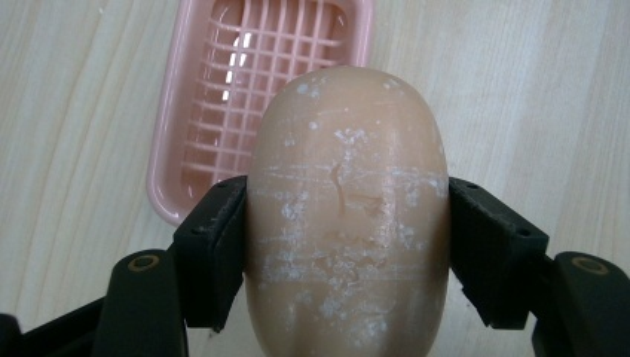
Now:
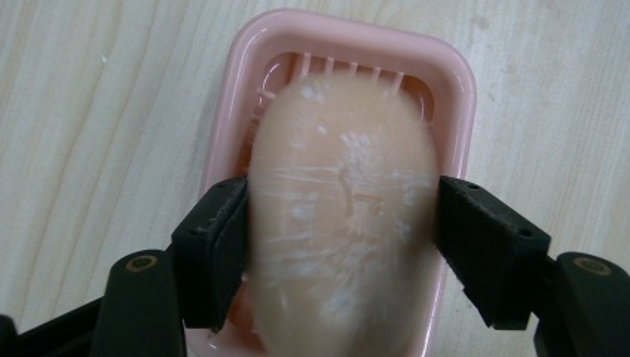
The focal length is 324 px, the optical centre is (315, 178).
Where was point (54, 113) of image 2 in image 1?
[63, 54]
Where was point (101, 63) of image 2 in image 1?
[99, 13]
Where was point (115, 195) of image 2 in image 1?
[109, 117]
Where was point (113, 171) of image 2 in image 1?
[108, 98]
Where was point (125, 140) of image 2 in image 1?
[117, 73]
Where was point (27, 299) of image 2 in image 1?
[42, 200]
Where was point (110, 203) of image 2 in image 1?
[105, 123]
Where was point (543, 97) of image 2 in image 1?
[458, 28]
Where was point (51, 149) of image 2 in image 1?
[60, 82]
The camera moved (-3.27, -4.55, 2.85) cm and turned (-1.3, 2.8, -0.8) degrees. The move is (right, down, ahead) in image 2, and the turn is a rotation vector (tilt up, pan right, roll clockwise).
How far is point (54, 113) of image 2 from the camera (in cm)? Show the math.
Match in image 1: (63, 54)
Lens distortion: small
Without the rotation = (63, 54) rotated by (1.3, -2.8, 0.8) degrees = (36, 36)
Parallax in y = 36 - 113 = -77 px
Pixels from centre = 36 - 178 = -142 px
Depth = (focal length * move down - pixels from centre * move ahead) / parallax = (324 * (-4.55) - (-142) * 2.85) / (-77) = (-1474.2 - (-404.7)) / (-77) = -1069.5 / (-77) = 13.9 cm
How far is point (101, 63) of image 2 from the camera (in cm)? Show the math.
Match in image 1: (99, 13)
Lens distortion: small
Without the rotation = (99, 13) rotated by (1.3, -2.8, 0.8) degrees = (75, -6)
Parallax in y = -6 - 63 = -69 px
Pixels from centre = -6 - 178 = -184 px
Depth = (focal length * move down - pixels from centre * move ahead) / parallax = (324 * (-4.55) - (-184) * 2.85) / (-69) = (-1474.2 - (-524.4)) / (-69) = -949.8 / (-69) = 13.8 cm
